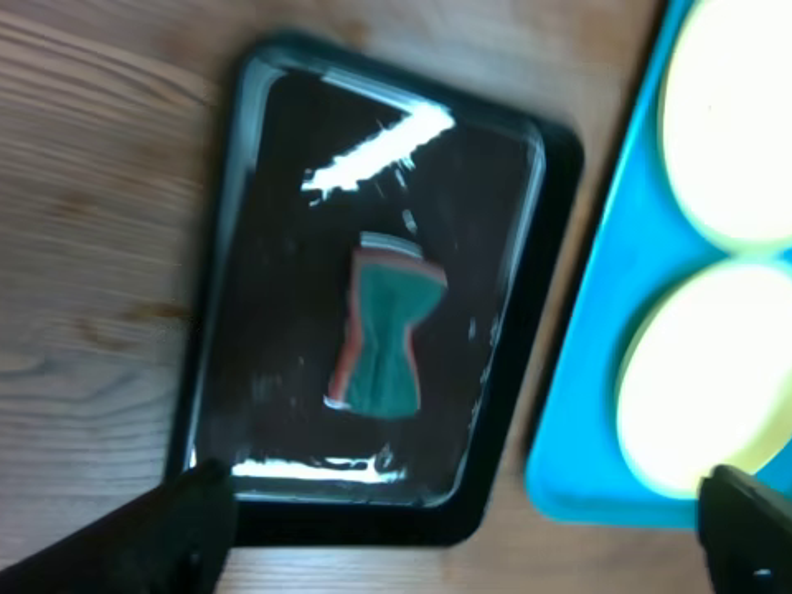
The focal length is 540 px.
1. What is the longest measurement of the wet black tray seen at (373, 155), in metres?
0.29 metres.
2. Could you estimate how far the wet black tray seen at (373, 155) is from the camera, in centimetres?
30 centimetres.
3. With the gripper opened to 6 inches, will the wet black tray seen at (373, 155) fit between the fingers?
No.
